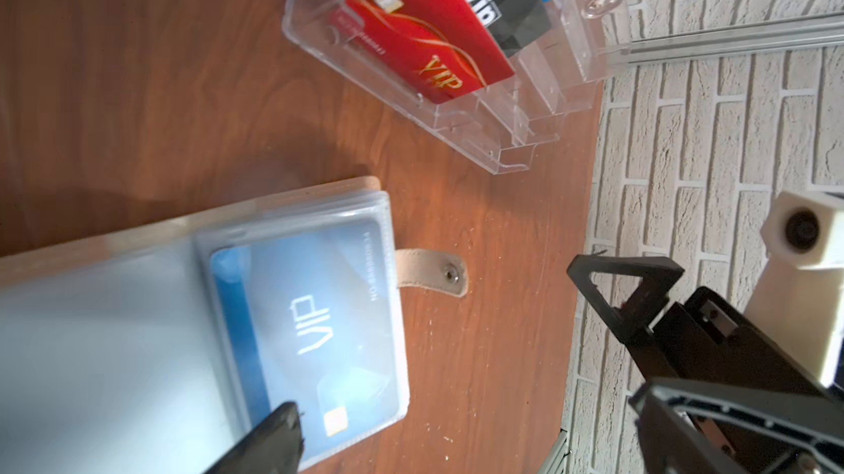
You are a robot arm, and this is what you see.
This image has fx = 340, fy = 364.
Q: Is the red VIP card on the left or right of the gripper as seen in the photo?
A: left
Q: Need depth of the red VIP card from the camera. [cm]
A: 15.8 centimeters
Q: Up or down from the gripper's aim in the wrist cam: how far to the red VIP card, in cm?
A: up 8.7 centimeters
